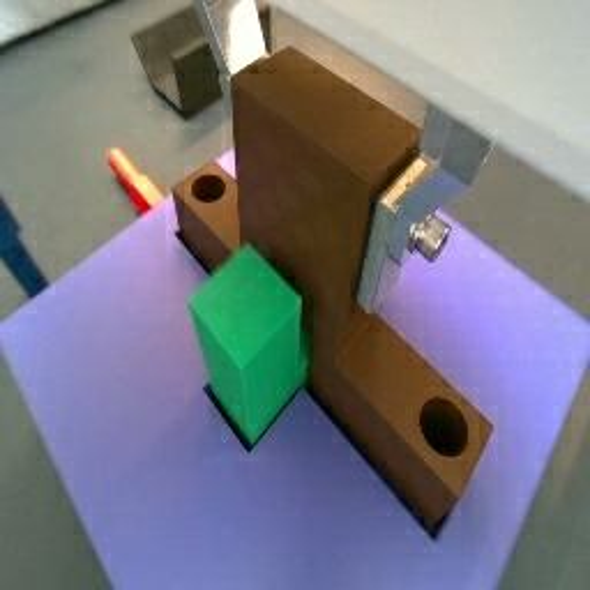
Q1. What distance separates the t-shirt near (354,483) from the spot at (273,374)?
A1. not in frame

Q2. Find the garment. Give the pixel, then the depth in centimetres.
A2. not in frame

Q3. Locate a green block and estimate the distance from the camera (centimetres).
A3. (250,335), 12.5 cm

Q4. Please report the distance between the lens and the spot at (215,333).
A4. about 12.5 cm

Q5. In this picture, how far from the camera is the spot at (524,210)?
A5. about 30.6 cm

